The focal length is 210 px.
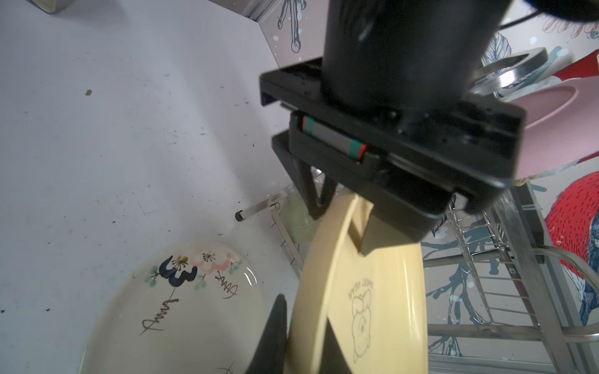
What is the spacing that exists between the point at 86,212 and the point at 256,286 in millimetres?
228

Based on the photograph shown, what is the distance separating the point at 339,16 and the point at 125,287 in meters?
0.287

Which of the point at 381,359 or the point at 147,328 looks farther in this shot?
the point at 147,328

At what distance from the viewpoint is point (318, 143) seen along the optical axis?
9.0 centimetres

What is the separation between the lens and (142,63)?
0.308 m

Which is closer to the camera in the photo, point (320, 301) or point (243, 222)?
point (320, 301)

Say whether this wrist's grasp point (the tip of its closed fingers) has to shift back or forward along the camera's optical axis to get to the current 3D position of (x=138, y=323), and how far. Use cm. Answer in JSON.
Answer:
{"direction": "forward", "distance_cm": 12.1}

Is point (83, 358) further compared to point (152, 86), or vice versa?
point (152, 86)

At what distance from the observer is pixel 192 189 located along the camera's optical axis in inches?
12.17

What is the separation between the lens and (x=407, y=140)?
68 millimetres

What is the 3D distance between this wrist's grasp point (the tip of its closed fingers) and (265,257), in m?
0.293

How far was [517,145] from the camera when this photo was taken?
0.072m

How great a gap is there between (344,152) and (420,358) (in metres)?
0.233

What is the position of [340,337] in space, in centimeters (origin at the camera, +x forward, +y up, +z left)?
(11.7, -8.0, -2.3)

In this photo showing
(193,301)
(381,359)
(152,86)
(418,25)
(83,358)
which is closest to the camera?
(418,25)

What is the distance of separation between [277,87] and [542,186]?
0.695 meters

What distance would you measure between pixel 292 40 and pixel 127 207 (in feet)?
2.003

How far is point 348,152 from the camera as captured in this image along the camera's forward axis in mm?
81

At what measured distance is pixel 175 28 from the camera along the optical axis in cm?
37.7

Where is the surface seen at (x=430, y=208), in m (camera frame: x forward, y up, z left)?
(0.075, -0.008, -0.047)

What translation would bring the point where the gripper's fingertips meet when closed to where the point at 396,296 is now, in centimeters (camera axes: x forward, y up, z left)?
(9.5, -4.5, -9.0)

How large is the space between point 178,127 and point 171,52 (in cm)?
13.4

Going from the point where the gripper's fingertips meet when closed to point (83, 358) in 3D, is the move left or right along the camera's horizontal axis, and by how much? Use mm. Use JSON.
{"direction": "left", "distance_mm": 185}

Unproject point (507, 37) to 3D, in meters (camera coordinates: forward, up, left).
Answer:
(0.444, 0.289, -0.442)

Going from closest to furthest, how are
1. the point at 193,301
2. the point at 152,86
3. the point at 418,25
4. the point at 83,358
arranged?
the point at 418,25
the point at 83,358
the point at 193,301
the point at 152,86

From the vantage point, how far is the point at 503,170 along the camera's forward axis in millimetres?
63

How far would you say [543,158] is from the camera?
0.191m
